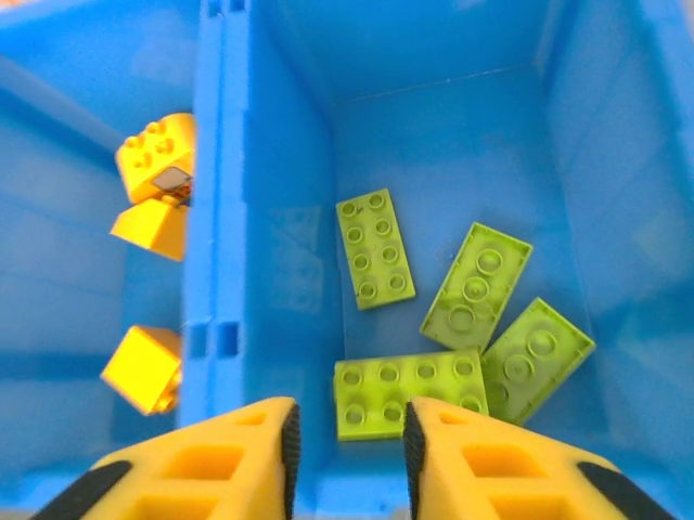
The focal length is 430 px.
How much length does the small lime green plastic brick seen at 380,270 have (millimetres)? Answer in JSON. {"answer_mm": 62}
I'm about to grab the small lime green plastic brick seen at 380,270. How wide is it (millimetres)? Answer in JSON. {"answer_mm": 31}
